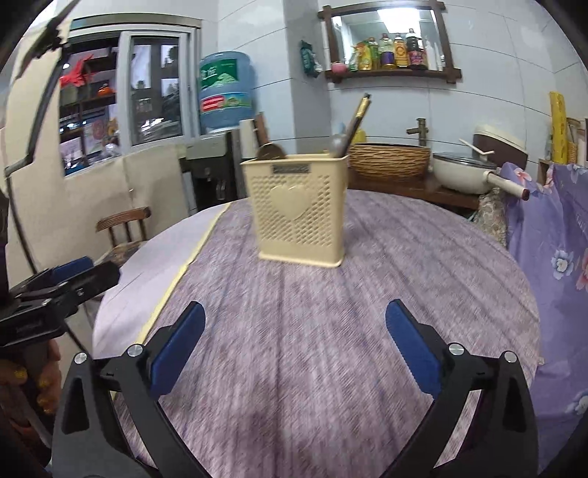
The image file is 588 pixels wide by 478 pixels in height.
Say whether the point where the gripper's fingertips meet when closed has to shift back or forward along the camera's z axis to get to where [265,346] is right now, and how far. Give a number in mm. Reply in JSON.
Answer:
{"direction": "forward", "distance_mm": 75}

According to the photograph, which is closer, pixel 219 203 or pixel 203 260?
pixel 203 260

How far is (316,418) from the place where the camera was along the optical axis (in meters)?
0.130

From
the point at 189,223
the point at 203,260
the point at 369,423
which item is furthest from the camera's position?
the point at 189,223

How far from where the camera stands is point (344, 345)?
197 mm

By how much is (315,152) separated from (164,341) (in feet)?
3.854

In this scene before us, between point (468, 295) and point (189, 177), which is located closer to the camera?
point (468, 295)

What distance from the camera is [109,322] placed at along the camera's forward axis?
218 mm

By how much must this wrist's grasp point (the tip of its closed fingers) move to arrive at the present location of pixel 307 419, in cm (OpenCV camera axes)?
(0.8, 10.2, 0.1)

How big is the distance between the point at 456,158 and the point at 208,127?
41.94 inches

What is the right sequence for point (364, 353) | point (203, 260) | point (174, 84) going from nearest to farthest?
point (364, 353)
point (203, 260)
point (174, 84)

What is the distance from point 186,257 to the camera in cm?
38.0

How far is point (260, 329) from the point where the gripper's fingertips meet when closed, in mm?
119

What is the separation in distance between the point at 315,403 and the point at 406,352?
0.104m

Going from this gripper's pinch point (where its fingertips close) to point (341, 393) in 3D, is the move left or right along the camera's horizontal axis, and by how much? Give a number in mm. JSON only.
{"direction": "right", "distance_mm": 37}

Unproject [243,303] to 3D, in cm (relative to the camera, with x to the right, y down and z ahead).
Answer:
(-6.3, 8.1, 26.6)

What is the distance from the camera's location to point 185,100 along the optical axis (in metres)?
0.946

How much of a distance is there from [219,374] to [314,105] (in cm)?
121.1

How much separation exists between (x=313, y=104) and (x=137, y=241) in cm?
105.8

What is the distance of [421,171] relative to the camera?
0.792m

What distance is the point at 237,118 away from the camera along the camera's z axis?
3.011 ft

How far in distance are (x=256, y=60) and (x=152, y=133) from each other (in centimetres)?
64.0

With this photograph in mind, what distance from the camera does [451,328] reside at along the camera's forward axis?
18.7 cm

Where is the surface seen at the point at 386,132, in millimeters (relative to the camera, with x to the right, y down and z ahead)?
(502, -574, 1076)

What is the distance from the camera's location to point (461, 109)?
77.8cm

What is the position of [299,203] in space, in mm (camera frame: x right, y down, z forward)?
(7, -45, 295)

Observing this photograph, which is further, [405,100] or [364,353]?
[405,100]
